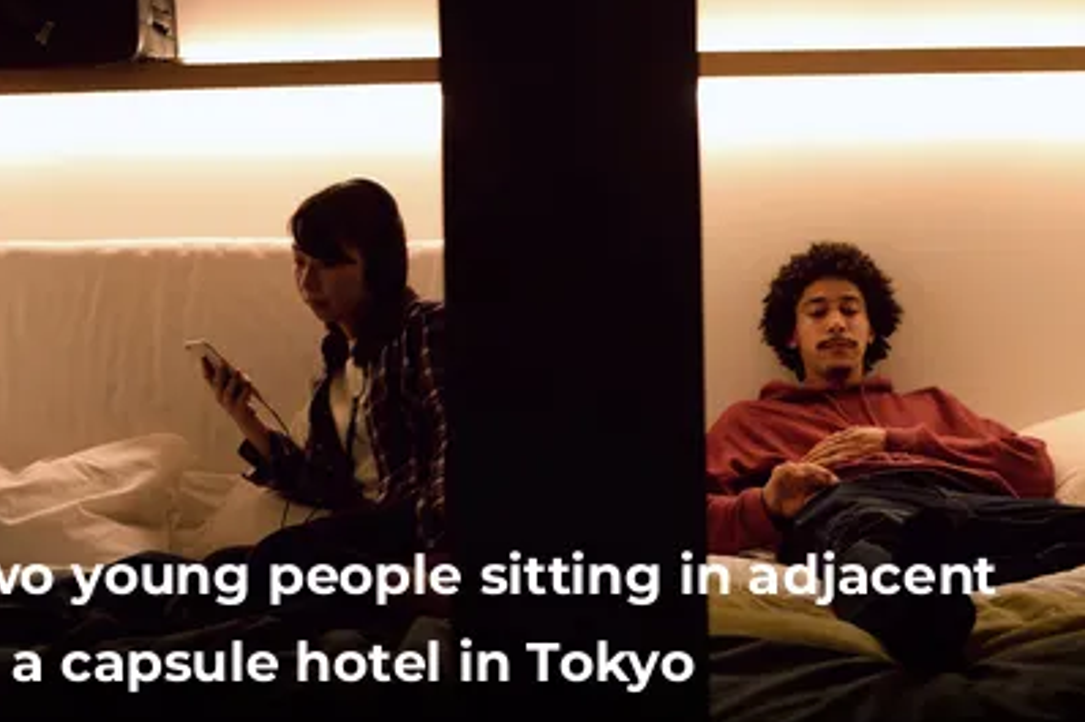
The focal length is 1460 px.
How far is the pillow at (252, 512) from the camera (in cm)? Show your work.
Edge pixels: (181, 554), (296, 504)
True size: about 18.5 cm
Size in pixels = sqrt((296 - 181)^2 + (554 - 504)^2) = 125 px
Depth = focal length * true size / size in pixels = 1460 * 18.5 / 125 = 216.1 cm
